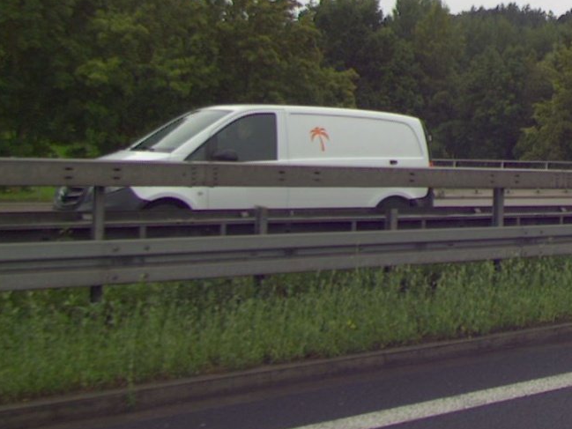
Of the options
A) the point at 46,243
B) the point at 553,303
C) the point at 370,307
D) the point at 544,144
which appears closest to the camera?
the point at 46,243

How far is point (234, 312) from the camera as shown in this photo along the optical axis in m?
7.09

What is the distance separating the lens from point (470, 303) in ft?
25.4

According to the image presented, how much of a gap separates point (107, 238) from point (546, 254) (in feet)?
14.4

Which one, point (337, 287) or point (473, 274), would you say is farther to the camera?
point (473, 274)

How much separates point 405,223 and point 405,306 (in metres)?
1.06

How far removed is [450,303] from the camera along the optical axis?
7.73 meters

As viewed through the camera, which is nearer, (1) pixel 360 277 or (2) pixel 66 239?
(2) pixel 66 239

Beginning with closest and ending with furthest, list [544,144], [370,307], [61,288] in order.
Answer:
1. [61,288]
2. [370,307]
3. [544,144]

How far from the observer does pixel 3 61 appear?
29.3m

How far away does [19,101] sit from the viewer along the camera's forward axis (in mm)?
27803

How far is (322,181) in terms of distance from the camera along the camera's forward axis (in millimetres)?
7608

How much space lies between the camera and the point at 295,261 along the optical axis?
287 inches

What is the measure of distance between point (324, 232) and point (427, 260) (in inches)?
43.7

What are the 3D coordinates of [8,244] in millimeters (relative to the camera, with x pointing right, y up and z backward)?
(-1776, -183, -6342)

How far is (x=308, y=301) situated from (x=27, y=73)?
21820mm

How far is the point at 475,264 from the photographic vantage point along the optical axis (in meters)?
8.96

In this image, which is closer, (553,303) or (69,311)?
(69,311)

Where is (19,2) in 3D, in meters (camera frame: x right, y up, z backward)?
(-7.79, 6.21, -28.50)

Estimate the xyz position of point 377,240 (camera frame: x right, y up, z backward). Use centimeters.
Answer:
(81, -22, -763)

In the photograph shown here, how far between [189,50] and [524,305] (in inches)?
891

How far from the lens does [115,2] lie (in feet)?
99.6

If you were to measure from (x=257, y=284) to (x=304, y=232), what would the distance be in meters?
0.94
